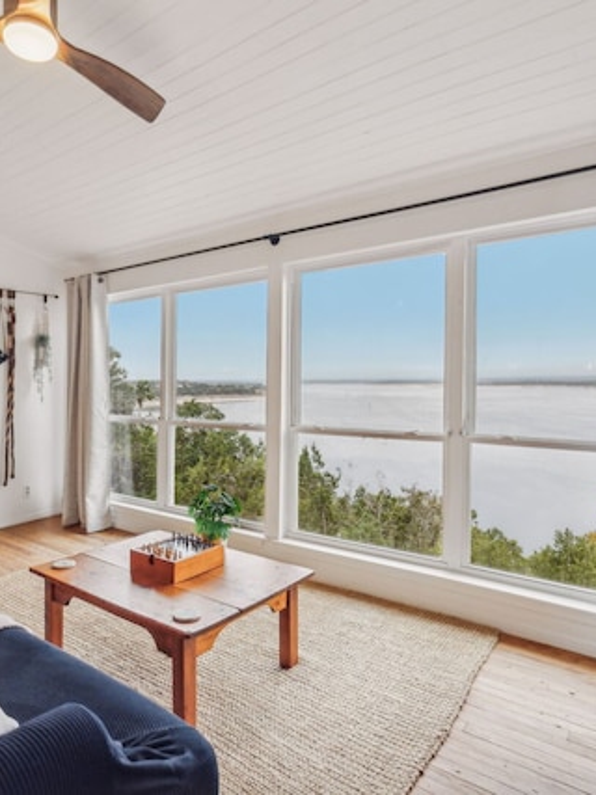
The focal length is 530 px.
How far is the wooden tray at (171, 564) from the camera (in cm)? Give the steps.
Opposite edges: (130, 574), (223, 544)
Actual size: about 40.8 cm
Size in pixels = sqrt((223 - 130)^2 + (574 - 544)^2) = 98 px
Distance = focal length * actual size / size in pixels = 530 * 40.8 / 98 = 220.7 cm
